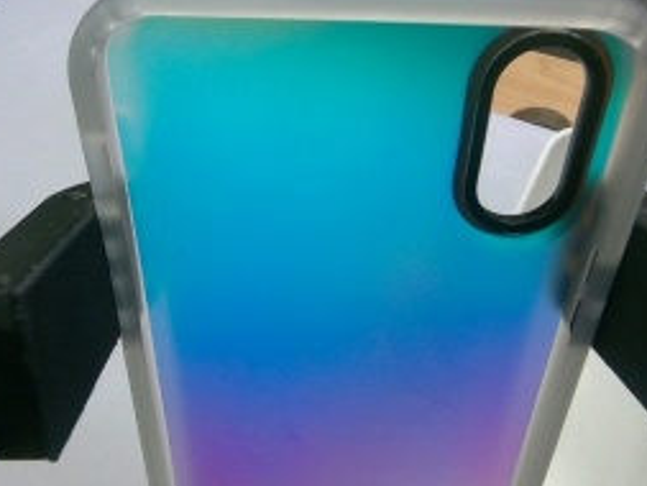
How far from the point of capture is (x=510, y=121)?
39.6 centimetres

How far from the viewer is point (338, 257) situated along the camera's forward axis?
7.9 centimetres

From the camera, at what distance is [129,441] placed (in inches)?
11.70

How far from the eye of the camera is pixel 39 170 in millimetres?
419

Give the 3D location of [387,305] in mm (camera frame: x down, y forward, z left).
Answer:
(9, 83, -9)

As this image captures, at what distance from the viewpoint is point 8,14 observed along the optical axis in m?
0.545

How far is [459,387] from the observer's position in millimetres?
91

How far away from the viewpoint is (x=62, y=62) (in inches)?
19.34

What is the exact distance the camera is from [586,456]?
274mm

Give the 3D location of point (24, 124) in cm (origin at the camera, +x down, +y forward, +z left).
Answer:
(-10.0, 45.1, 25.1)

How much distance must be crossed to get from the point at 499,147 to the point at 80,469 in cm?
32.4

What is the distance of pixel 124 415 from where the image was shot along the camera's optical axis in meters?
0.305

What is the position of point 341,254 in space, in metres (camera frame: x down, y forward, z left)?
(0.002, 0.078, -0.002)
